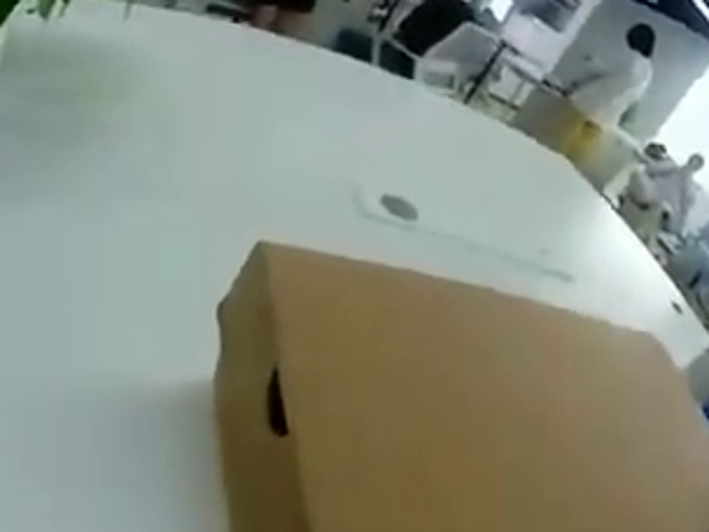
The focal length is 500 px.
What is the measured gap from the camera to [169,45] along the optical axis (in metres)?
0.624

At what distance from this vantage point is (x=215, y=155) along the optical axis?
1.377 ft

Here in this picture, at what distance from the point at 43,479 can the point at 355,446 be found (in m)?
0.141

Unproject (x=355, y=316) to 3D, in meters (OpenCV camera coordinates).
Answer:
(0.000, 0.017, 0.170)

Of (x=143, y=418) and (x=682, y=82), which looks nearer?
(x=143, y=418)

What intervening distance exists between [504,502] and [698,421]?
204mm

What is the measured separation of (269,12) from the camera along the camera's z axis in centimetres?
241.6

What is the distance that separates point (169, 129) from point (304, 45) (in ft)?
1.840

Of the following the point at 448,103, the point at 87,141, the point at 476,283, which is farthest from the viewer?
the point at 448,103

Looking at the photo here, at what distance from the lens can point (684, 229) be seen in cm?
346.0

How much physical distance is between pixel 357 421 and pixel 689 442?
0.703 ft

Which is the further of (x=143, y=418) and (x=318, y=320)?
(x=143, y=418)

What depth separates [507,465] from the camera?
0.486 ft

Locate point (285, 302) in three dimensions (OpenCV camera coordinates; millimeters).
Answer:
(-23, 12, 162)

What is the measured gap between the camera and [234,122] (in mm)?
488

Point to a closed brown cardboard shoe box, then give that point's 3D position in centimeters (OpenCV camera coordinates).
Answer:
[479, 435], at (4.2, 5.5, 15.2)

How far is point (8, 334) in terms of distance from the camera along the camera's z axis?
20.6cm

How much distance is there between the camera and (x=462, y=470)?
0.139 m
